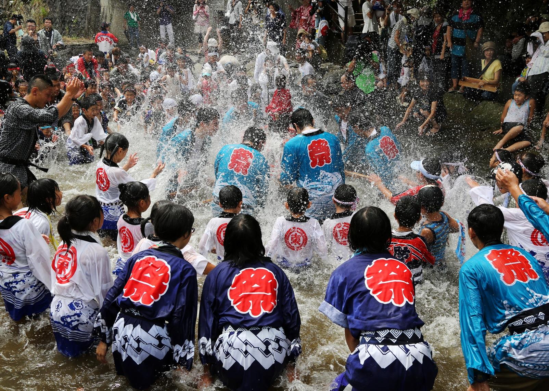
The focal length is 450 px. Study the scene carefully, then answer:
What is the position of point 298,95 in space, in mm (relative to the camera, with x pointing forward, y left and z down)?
(10961, -592, -2432)

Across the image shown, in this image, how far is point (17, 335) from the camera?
3836 mm

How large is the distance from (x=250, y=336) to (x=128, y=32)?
55.5 ft

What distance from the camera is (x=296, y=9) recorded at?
14102 mm

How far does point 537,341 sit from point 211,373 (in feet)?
6.57

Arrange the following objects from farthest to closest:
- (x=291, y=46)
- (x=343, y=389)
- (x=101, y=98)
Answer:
(x=291, y=46)
(x=101, y=98)
(x=343, y=389)

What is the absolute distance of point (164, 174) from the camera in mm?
7078

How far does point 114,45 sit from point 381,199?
12.2 metres

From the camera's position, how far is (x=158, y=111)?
8812 mm

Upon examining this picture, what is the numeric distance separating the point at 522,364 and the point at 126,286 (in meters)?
2.44

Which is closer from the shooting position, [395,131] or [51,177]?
[51,177]

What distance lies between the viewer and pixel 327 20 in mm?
13094

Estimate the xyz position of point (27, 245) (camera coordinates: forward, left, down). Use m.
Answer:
(3.63, 1.98, 0.40)

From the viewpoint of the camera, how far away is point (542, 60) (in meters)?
7.62

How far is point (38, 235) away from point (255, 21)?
503 inches

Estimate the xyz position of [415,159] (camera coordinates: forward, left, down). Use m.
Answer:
(8.15, -2.54, -0.64)

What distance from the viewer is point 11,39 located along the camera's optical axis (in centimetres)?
1313

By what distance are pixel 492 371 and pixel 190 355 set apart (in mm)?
1831

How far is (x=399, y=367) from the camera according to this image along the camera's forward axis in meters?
2.40

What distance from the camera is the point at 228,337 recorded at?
2.82 m

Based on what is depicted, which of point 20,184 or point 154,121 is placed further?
point 154,121

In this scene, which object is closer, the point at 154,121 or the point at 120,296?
the point at 120,296

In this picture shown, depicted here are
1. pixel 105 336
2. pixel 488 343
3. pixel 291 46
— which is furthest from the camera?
pixel 291 46
